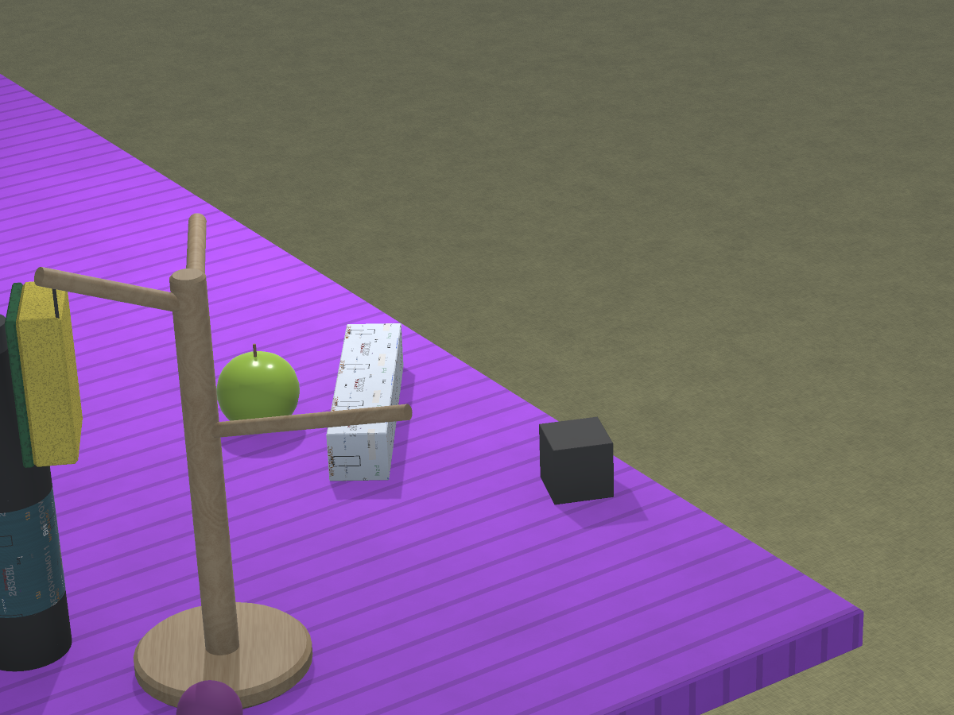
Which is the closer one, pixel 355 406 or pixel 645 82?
pixel 355 406

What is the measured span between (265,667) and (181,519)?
0.23 m

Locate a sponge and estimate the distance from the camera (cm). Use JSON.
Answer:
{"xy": [44, 376], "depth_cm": 132.3}

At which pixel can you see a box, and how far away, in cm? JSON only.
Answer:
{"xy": [364, 388], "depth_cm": 173.9}

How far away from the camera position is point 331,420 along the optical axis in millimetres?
1347

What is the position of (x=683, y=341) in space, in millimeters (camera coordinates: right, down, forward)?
(363, -29, 4053)

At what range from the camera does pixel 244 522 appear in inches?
64.46

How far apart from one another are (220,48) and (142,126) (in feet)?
1.89

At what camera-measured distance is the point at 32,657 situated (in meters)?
1.47

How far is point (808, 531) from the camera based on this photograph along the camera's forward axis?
3.43 metres

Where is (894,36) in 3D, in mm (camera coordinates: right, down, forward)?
(1014, -779, 5598)

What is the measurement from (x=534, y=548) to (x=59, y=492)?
0.36 meters

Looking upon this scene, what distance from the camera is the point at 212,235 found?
6.998 feet

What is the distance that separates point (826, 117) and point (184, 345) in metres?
3.88

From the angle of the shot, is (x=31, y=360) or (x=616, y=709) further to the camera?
(x=616, y=709)

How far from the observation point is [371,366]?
1.77 metres

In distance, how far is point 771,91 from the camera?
5.26 m

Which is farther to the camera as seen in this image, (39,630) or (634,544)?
(634,544)

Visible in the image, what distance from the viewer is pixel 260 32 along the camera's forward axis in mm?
5809
